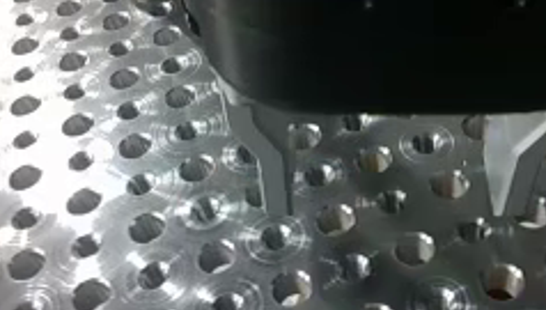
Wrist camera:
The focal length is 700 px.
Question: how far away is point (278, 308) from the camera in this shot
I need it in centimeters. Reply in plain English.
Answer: Roughly 14.9 cm from the viewpoint.

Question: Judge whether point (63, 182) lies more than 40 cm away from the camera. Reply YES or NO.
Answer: NO

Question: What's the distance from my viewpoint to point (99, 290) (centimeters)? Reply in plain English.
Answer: It's 16.1 cm away.

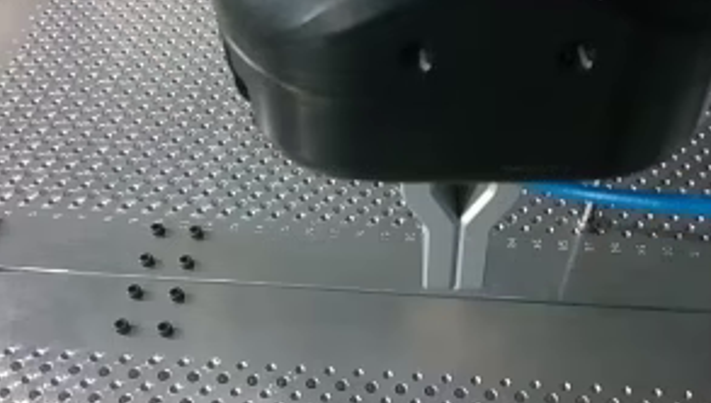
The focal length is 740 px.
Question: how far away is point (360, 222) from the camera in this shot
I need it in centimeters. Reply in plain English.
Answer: Roughly 58.9 cm from the viewpoint.

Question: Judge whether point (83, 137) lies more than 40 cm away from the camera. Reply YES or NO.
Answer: YES

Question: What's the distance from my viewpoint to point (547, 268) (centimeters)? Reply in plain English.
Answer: It's 55.2 cm away.

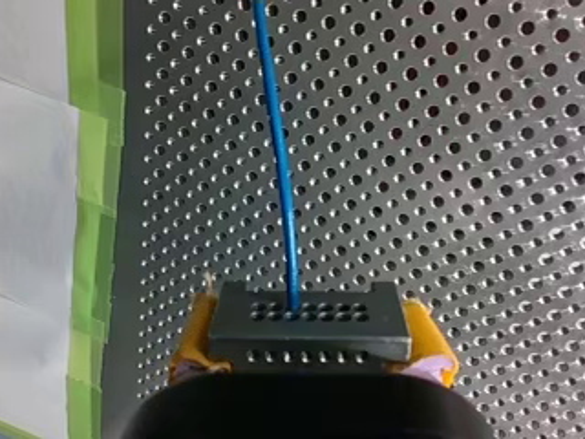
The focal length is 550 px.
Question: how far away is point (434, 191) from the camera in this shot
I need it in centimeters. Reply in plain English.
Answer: Roughly 38.5 cm from the viewpoint.

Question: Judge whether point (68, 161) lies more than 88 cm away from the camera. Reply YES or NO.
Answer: NO

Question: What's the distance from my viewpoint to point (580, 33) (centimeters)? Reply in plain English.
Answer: It's 32.1 cm away.

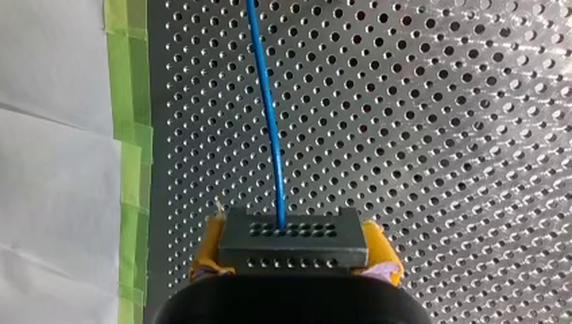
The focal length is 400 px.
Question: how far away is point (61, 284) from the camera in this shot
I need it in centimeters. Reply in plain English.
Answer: Roughly 61.1 cm from the viewpoint.

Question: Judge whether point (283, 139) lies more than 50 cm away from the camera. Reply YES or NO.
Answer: NO

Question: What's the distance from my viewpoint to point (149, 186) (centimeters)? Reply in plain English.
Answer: It's 49.2 cm away.

